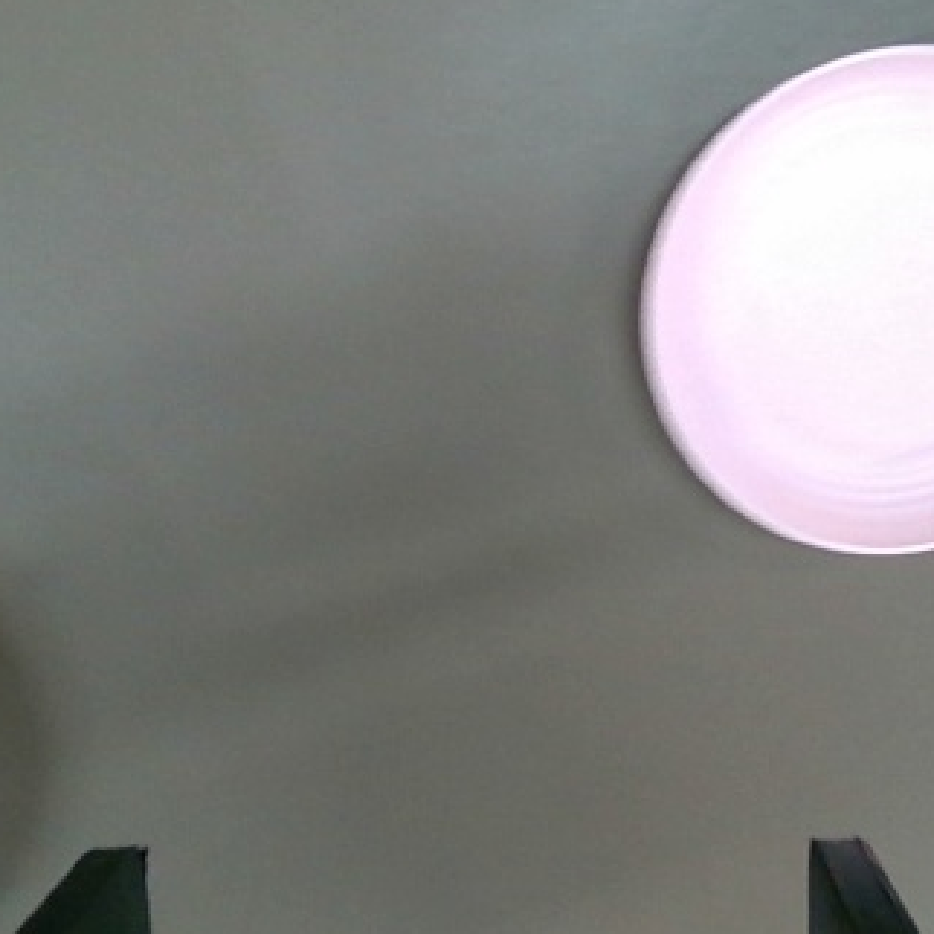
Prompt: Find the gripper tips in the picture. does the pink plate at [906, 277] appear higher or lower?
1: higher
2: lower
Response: 1

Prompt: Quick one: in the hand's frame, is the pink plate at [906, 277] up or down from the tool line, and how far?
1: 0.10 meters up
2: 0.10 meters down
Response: 1

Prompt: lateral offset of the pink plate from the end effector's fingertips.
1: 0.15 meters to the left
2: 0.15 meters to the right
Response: 2

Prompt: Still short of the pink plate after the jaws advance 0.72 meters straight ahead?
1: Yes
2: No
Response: 2

